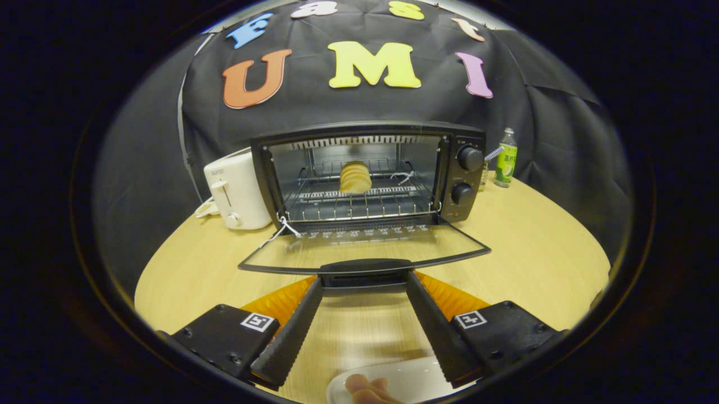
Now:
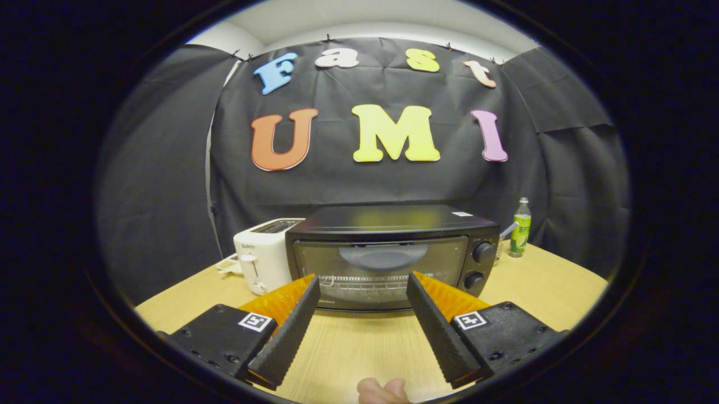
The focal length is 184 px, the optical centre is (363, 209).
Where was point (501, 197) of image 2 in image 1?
[486, 129]
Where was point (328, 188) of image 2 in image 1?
[303, 115]
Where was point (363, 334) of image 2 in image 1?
[343, 253]
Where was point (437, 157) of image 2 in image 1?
[418, 84]
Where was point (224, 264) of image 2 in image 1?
[202, 209]
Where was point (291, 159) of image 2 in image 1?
[264, 93]
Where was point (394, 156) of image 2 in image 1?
[372, 81]
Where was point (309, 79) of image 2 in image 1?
[284, 28]
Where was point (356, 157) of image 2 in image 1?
[332, 83]
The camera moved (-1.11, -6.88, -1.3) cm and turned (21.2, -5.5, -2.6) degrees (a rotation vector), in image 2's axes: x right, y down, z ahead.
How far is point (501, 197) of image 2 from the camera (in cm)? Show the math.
Same point in image 1: (486, 129)
Lens distortion: too large to triangulate
Depth ≈ 66.4 cm
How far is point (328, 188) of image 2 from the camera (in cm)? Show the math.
Same point in image 1: (303, 115)
Lens distortion: too large to triangulate
Depth ≈ 67.2 cm
